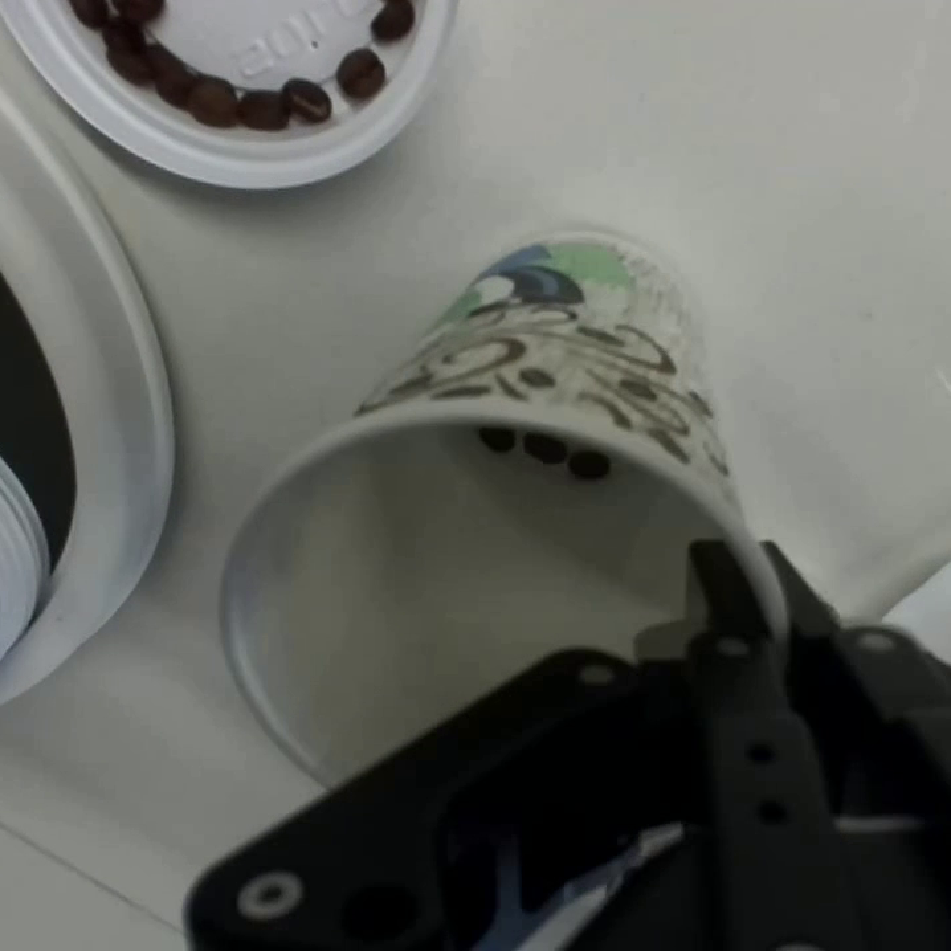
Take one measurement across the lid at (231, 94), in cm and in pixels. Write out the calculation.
True size ≈ 7.2 cm
Edges: (57, 94), (423, 94)
Size in the image = 423 − 57 = 366 px
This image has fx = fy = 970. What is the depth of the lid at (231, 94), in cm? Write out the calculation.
Depth = focal length × true size ÷ size in the image = 970 × 7.2 ÷ 366 = 19.1 cm
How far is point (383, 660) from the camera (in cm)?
18.8
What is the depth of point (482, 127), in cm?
21.3
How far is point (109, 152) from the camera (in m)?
0.217
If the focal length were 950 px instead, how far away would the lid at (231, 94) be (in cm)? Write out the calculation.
Depth = focal length × true size ÷ size in the image = 950 × 7.2 ÷ 366 = 18.7 cm
